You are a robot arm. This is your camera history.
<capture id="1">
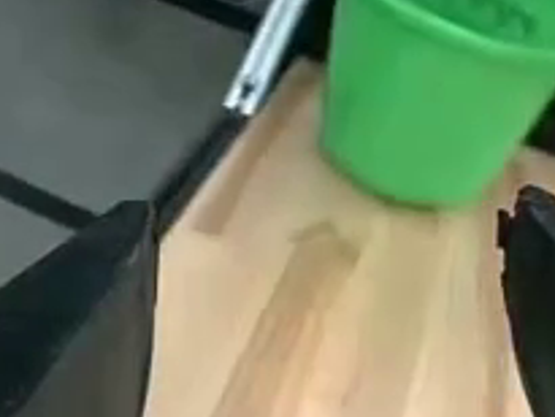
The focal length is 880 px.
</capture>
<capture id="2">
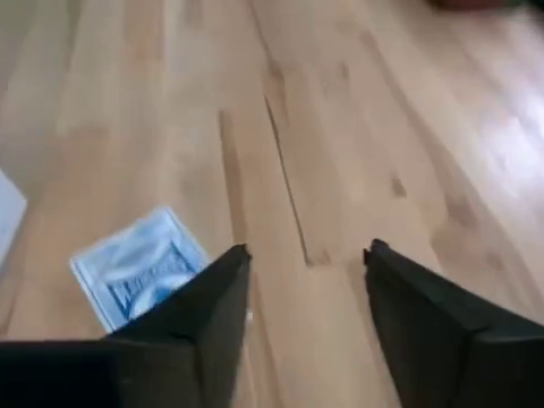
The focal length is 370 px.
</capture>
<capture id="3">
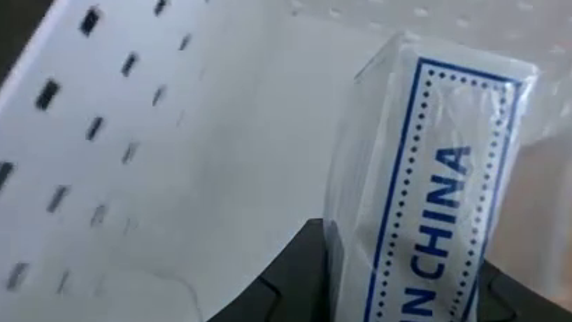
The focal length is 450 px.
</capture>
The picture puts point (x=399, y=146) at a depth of 58 mm.
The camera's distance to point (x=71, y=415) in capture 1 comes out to 74 mm.
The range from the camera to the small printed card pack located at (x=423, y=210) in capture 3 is 57 mm.
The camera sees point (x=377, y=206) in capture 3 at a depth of 58 mm.
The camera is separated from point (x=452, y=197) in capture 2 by 273 mm.
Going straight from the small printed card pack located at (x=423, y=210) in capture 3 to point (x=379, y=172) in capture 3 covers 7 mm.
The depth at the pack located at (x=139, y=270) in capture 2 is 213 mm.
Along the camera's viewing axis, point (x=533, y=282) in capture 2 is 236 mm out.
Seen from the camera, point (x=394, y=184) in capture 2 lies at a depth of 278 mm.
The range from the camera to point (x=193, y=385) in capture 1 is 392 mm.
